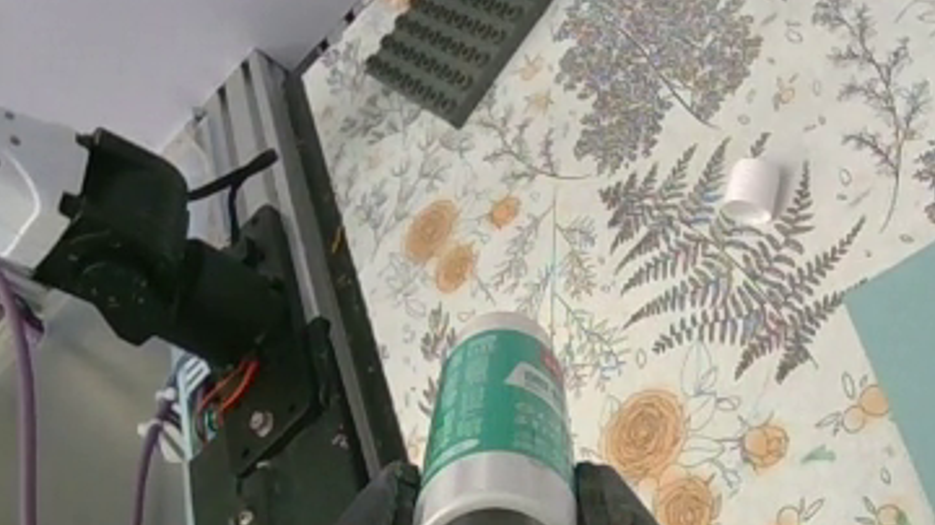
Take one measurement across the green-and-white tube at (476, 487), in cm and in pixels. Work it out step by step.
Physical span ≈ 1.6 cm
Endpoints: (422, 487), (572, 487)
Span in pixels = 572 − 422 = 150 px
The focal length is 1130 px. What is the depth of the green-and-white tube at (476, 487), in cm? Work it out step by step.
Depth = focal length × physical span / span in pixels = 1130 × 1.6 / 150 = 12.1 cm
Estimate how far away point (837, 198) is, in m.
0.439
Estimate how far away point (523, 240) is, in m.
0.560
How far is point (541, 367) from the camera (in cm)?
16.3
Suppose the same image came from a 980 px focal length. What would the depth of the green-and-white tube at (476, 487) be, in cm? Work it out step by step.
Depth = focal length × physical span / span in pixels = 980 × 1.6 / 150 = 10.5 cm
